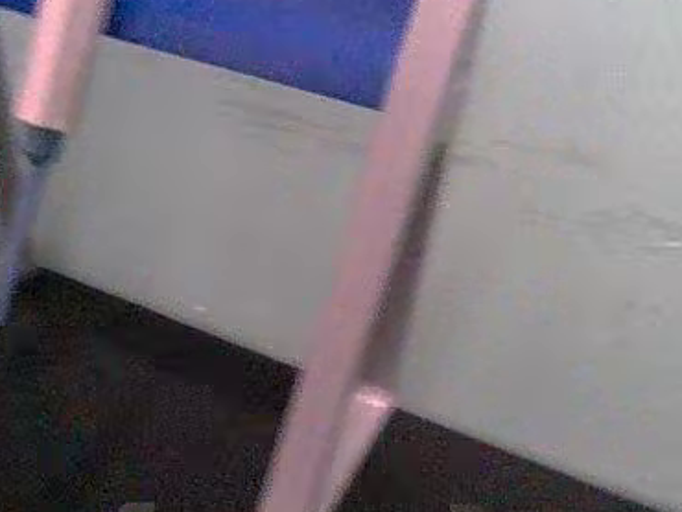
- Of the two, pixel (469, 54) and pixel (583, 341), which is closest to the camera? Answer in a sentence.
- It looks like pixel (469, 54) is nearer.
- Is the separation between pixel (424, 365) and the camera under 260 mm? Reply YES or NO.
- NO
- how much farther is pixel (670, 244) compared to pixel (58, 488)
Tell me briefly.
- Around 65 mm, I think.
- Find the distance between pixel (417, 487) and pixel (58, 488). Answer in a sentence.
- My estimate is 191 mm.
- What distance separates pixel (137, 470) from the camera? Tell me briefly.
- Approximately 358 mm.
